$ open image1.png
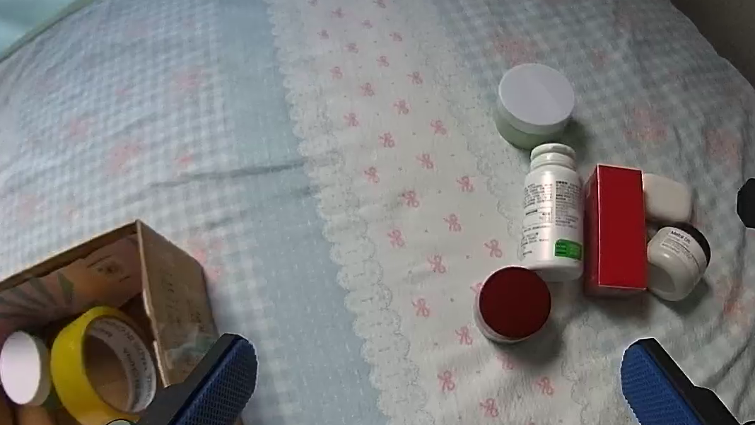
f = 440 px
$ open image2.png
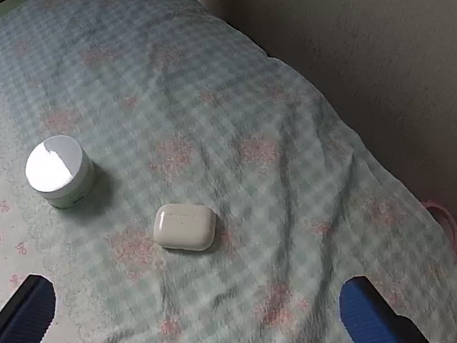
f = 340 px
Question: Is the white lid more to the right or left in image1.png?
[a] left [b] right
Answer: [b]

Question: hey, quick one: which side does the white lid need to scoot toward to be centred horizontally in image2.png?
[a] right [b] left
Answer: [a]

